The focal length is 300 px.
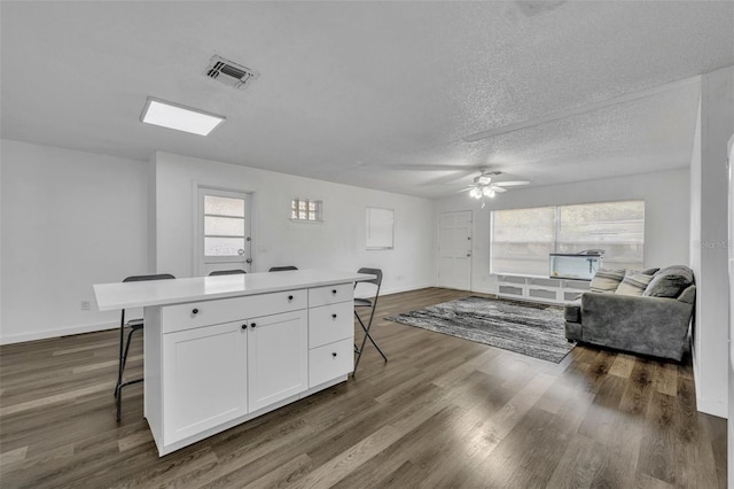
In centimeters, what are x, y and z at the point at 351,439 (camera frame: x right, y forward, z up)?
(-9, 181, -118)

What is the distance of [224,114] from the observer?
8.85 feet

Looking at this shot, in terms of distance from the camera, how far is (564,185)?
5805mm

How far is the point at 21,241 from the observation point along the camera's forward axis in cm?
343

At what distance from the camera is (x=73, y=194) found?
3729 mm

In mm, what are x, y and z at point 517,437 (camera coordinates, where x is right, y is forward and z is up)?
(927, 1827, -1187)

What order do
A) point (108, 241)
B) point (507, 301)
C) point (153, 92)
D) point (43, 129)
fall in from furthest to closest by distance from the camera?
point (507, 301), point (108, 241), point (43, 129), point (153, 92)

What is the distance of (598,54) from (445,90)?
93 cm

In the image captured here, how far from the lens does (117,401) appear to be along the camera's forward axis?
211 centimetres

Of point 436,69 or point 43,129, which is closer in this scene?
point 436,69

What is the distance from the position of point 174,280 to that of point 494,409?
262 centimetres

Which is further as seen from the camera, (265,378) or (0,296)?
(0,296)

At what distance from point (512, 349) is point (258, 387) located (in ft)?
8.82

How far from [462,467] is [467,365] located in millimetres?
1391

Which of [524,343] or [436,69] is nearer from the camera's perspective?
[436,69]

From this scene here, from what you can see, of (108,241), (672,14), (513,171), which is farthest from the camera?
(513,171)

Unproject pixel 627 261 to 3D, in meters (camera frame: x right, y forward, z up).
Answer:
(4.57, 5.21, -0.29)

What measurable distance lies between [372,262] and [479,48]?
5050mm

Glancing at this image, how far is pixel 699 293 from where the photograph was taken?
2240mm

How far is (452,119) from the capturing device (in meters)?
2.82

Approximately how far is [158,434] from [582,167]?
19.0ft

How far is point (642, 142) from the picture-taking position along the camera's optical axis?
3473mm

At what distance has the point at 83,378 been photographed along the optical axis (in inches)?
102
